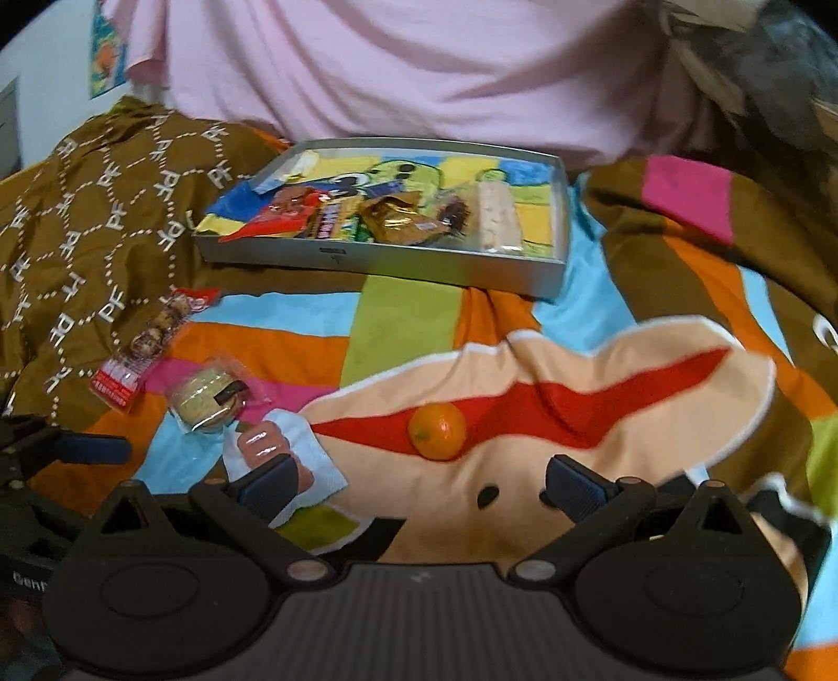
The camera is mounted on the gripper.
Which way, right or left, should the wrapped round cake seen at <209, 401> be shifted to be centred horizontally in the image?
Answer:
right
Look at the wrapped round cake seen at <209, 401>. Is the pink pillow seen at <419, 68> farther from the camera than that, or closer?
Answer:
farther
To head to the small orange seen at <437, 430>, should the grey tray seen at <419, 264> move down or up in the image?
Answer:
down
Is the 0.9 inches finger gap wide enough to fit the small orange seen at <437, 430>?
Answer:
no
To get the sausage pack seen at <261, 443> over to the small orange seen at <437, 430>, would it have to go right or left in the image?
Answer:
right
